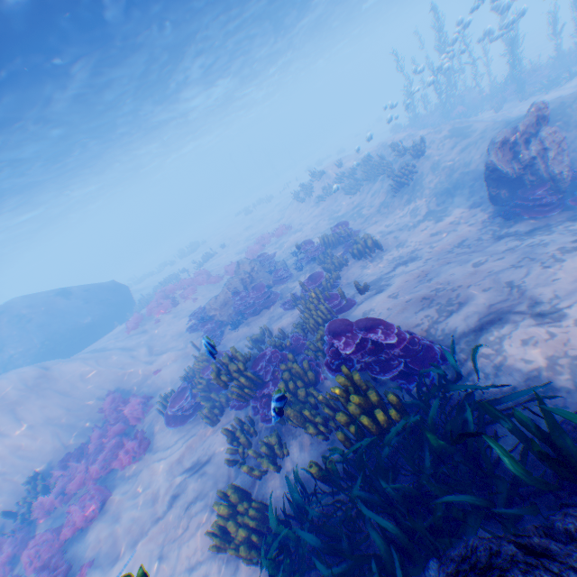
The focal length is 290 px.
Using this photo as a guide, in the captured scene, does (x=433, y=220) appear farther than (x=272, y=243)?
No

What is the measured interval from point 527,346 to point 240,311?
10.8 metres

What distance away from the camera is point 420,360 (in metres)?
5.48

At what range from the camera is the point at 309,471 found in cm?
480

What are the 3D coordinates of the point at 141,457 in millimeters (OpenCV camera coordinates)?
(-4955, 5717, 9758)

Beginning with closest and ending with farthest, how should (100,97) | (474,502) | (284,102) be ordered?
(474,502) → (100,97) → (284,102)

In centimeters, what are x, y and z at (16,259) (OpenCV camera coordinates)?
(-5073, -547, 5384)

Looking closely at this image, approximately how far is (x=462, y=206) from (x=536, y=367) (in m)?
9.71

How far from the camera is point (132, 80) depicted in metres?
16.8

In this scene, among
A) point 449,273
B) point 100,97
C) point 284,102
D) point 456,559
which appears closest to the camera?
point 456,559

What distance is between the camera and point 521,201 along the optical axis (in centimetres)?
920

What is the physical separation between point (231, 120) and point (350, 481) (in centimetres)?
5814

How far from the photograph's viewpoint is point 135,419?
1145 cm

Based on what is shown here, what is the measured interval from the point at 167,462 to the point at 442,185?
51.7 ft

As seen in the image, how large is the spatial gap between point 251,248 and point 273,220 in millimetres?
7569

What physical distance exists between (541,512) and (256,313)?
440 inches

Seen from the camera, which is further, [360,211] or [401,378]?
[360,211]

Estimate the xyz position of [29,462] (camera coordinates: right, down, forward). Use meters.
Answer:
(-9.76, 6.57, 10.86)

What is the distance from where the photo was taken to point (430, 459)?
3.85m

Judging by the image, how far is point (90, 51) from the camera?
12.3 meters

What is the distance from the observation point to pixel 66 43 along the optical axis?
11.1m

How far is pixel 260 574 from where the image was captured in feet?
16.3

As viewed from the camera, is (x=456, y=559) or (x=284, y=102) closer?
(x=456, y=559)
